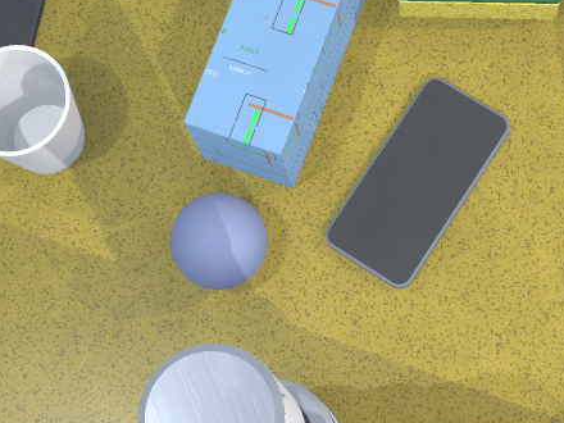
The surface at x=264, y=399 vs the cup located at x=21, y=109: is the first one farther from the camera? Answer yes or no.
Answer: No
What is the distance between the camera and the surface at x=263, y=204?
Answer: Looking through the camera, the surface at x=263, y=204 is about 1001 millimeters away.
How far do you reckon the box located at x=281, y=41 is from the cup located at x=21, y=109?
Answer: The cup located at x=21, y=109 lies at a distance from the box located at x=281, y=41 of about 213 millimeters.
Tell me if the box located at x=281, y=41 is beyond 2000 millimeters from the camera. Answer yes or no.
Answer: No
What's the depth to the surface at x=42, y=71?
Answer: From the lens, the surface at x=42, y=71 is about 975 millimeters away.
Give me the range from the camera to the surface at x=17, y=232.
Answer: The depth of the surface at x=17, y=232 is 1015 millimeters.
